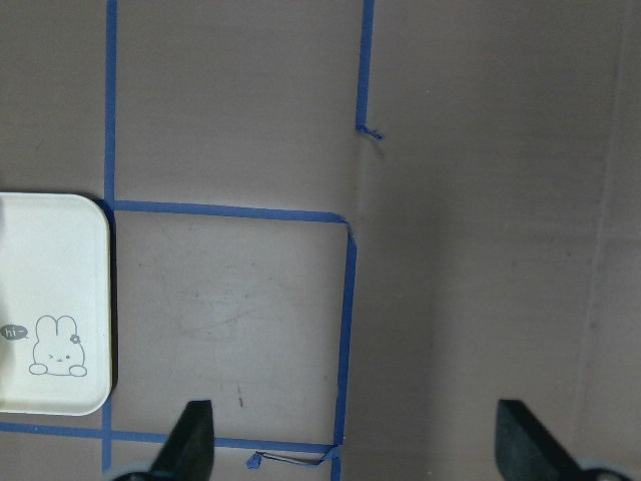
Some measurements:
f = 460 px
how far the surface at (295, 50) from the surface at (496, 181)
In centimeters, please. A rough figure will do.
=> Straight line: 23 centimeters.
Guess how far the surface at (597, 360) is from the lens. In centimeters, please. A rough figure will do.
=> The surface at (597, 360) sits about 47 centimeters away.
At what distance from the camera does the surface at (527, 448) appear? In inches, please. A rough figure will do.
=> I'd say 5 inches.
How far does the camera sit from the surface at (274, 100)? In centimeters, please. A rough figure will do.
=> It's roughly 44 centimeters from the lens.
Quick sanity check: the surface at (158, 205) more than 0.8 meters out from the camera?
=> no
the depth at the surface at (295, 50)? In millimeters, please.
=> Its depth is about 438 millimeters.
